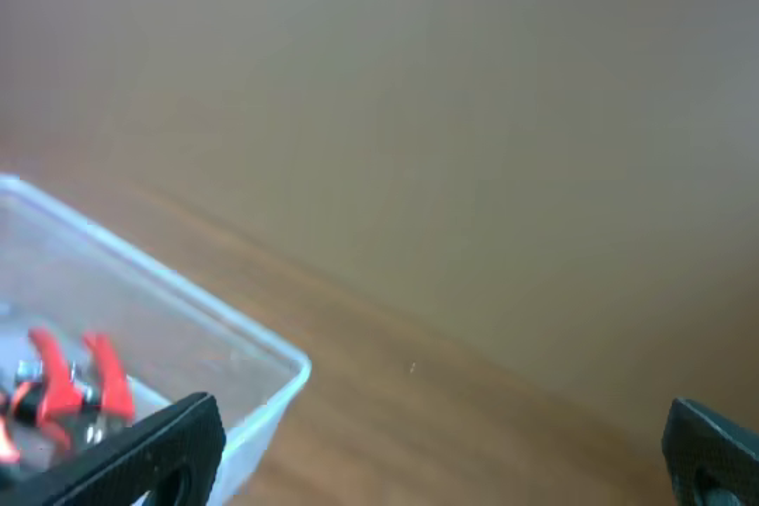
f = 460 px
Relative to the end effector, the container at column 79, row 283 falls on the left.
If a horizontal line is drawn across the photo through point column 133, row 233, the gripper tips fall below it.
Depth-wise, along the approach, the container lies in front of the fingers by 25 centimetres.
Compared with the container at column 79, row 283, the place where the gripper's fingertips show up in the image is lower.
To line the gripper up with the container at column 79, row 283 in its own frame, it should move 30 centimetres left and 11 centimetres down.
